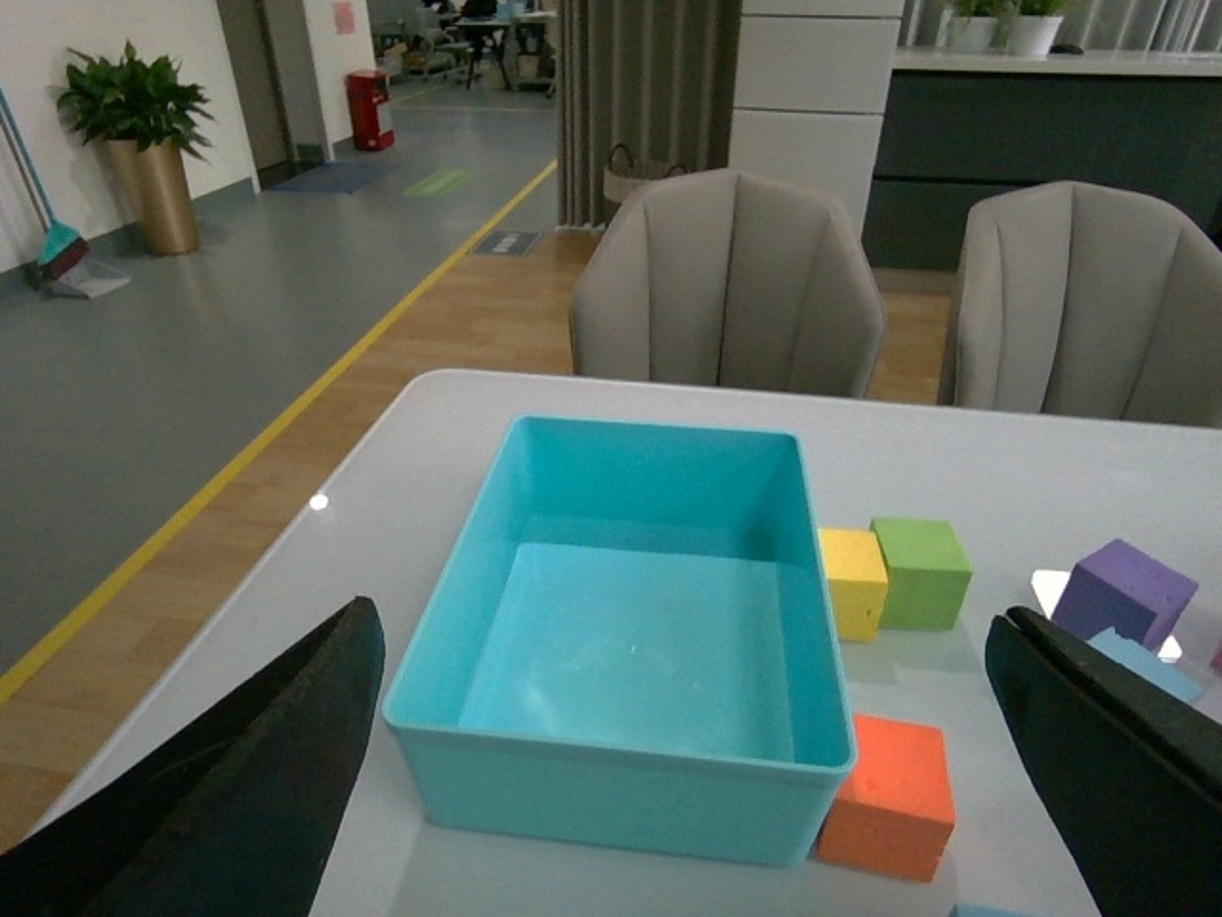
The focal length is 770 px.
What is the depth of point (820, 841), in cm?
42.3
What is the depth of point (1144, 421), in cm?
102.3
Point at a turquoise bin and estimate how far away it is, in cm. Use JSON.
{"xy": [621, 677], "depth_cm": 54.1}
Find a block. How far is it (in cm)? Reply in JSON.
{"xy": [888, 826], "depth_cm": 39.9}
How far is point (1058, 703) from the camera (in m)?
0.086
